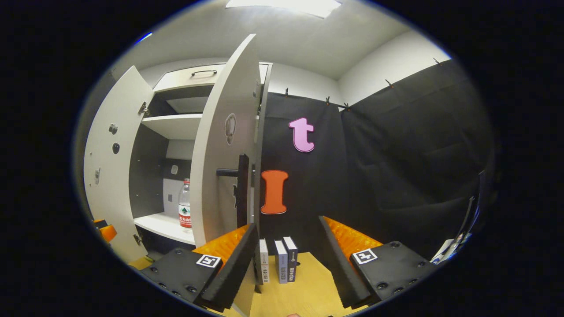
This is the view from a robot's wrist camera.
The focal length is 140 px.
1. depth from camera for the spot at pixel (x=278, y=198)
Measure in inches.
around 32.9in
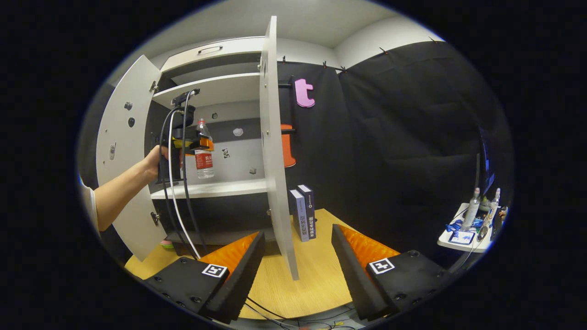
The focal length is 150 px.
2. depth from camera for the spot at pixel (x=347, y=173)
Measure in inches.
around 42.9in
